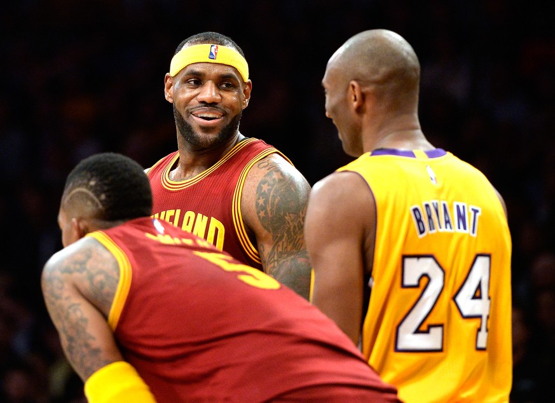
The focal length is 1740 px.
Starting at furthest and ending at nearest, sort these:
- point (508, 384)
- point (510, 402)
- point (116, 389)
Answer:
point (510, 402) > point (508, 384) > point (116, 389)

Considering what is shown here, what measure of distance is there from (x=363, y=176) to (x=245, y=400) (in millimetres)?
1071

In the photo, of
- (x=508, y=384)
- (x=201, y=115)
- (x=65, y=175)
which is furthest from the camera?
(x=65, y=175)

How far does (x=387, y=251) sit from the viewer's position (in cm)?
539

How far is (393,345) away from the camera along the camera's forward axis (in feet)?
17.8

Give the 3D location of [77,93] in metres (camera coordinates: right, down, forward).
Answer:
(-1.91, -1.03, 16.69)

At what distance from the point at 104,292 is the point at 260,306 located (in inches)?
17.4

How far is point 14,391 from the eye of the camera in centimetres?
1284

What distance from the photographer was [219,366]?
15.8ft

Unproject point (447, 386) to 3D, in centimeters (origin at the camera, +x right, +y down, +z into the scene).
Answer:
(52, 57, 537)

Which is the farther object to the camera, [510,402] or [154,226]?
[510,402]

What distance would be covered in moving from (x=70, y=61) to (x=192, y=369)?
41.2 feet

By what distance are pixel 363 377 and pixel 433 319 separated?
24.0 inches

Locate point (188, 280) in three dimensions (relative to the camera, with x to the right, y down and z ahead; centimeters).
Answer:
(-25, 22, 498)

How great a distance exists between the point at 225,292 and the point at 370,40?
4.43ft

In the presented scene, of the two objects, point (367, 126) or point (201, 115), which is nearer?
point (367, 126)

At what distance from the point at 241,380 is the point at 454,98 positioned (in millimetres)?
9838

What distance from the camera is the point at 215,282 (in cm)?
499

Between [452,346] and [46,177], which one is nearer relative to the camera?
[452,346]

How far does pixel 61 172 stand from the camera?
630 inches

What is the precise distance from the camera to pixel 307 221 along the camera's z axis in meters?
5.56

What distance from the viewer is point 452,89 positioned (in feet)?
47.4

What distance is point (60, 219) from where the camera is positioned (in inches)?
220
